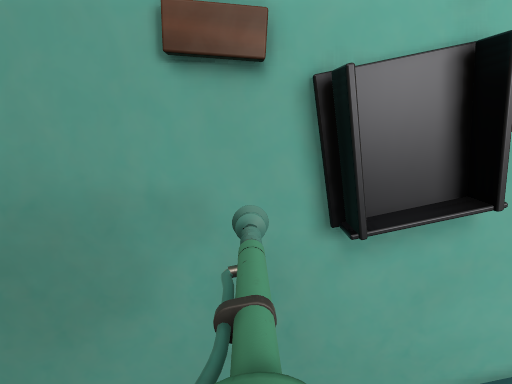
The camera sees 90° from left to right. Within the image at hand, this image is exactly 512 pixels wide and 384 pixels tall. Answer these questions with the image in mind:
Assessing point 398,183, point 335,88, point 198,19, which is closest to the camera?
point 198,19

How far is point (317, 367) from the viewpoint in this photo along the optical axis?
439 mm

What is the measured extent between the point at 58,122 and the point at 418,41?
0.432m

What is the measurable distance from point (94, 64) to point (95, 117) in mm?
57

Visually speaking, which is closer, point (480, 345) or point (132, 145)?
point (132, 145)

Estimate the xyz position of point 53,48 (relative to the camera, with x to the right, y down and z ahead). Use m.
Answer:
(-0.220, -0.156, 0.280)

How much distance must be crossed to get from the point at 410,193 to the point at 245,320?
32.8 centimetres

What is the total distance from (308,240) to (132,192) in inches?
9.69

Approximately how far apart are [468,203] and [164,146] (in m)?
0.394

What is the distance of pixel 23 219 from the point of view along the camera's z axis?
0.332 m

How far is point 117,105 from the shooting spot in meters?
0.300

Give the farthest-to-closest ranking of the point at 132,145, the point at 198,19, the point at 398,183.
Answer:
1. the point at 398,183
2. the point at 132,145
3. the point at 198,19

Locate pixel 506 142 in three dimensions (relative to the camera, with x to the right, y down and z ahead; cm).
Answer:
(28.0, -5.5, 28.8)

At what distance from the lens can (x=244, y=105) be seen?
1.015 feet

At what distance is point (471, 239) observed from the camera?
385 millimetres

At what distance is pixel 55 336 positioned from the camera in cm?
38.7

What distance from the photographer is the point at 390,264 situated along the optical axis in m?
0.388

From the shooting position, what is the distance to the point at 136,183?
0.328m

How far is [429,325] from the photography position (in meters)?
0.428

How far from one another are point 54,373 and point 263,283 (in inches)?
19.25

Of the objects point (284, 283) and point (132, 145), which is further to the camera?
point (284, 283)

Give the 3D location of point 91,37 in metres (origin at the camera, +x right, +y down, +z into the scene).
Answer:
(-0.178, -0.167, 0.279)

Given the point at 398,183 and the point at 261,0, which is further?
the point at 398,183
